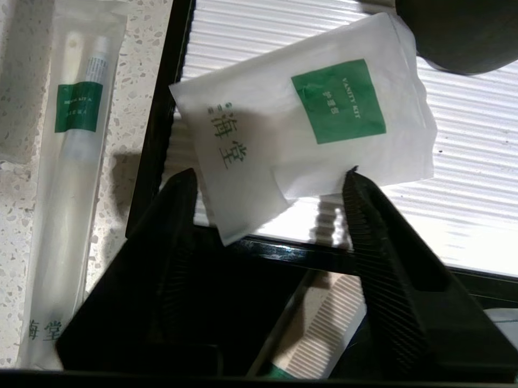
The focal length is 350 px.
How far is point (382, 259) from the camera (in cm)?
9.5
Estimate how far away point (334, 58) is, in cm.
13.5
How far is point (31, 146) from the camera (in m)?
0.20
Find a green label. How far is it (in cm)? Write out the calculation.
Position in the image: (335, 90)
Endpoints: (307, 114), (375, 93)
Size in pixels = √((375 - 307)² + (114 - 93)²) = 71 px
Real size ≈ 2.7 cm
Depth = focal length · real size / size in pixels = 350 · 2.7 / 71 = 13.3 cm
